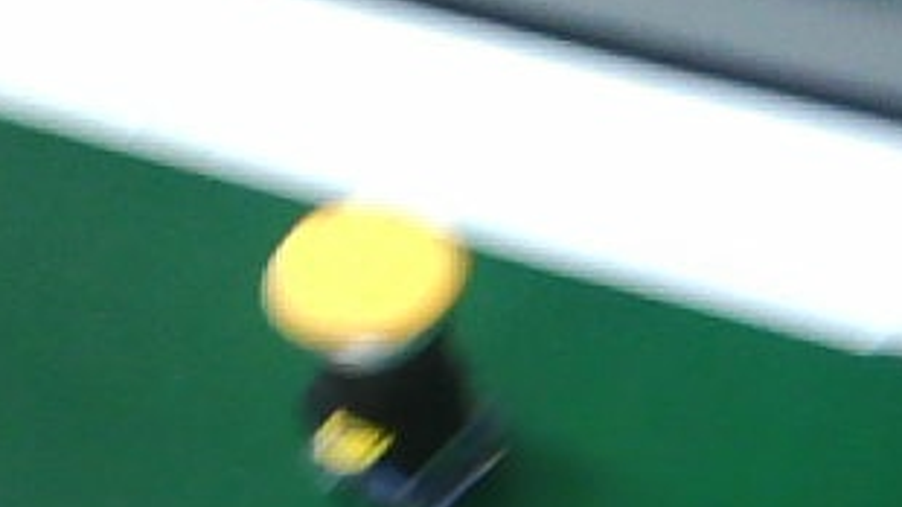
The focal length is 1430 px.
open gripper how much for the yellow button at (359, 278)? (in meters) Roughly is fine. 0.04 m.
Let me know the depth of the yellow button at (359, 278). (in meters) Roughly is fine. 0.28 m.
